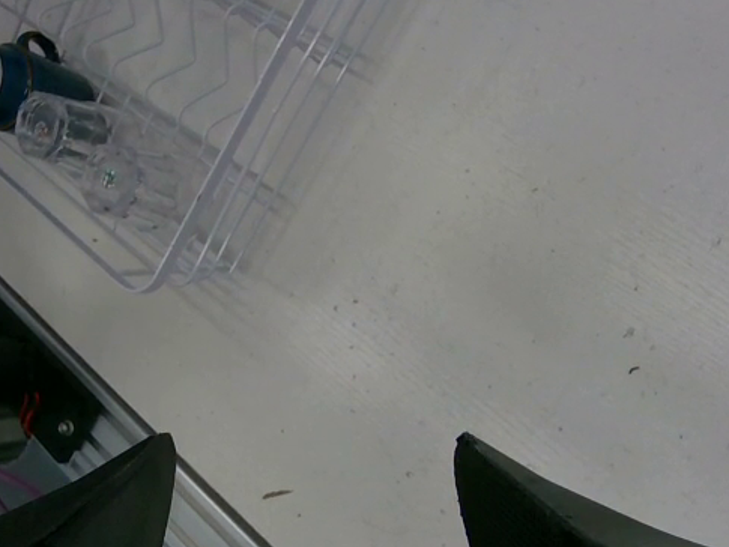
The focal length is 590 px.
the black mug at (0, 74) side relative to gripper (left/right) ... left
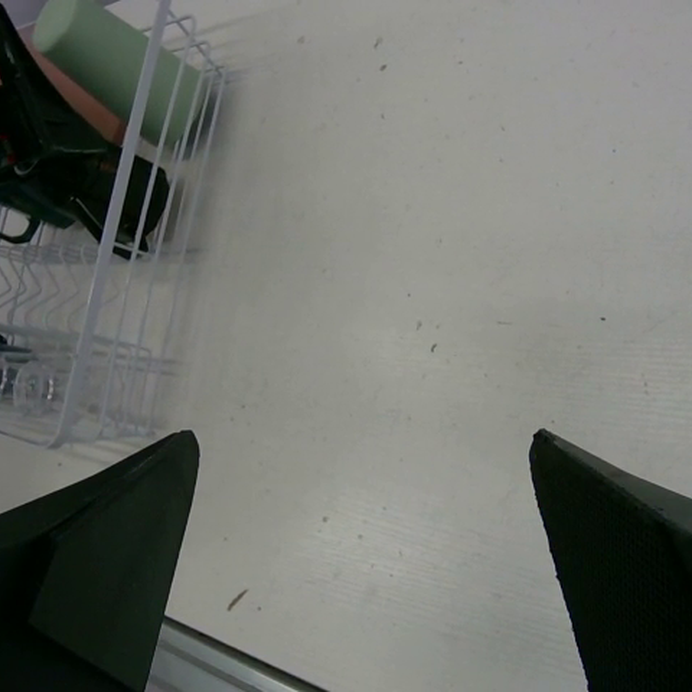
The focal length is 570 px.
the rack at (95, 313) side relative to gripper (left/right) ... left
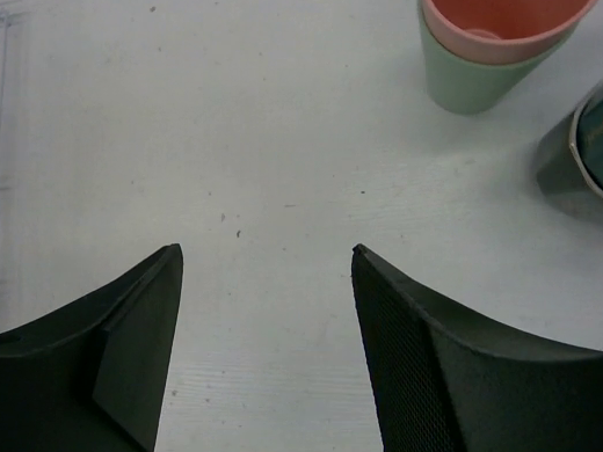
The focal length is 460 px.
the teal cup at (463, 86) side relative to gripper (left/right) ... right
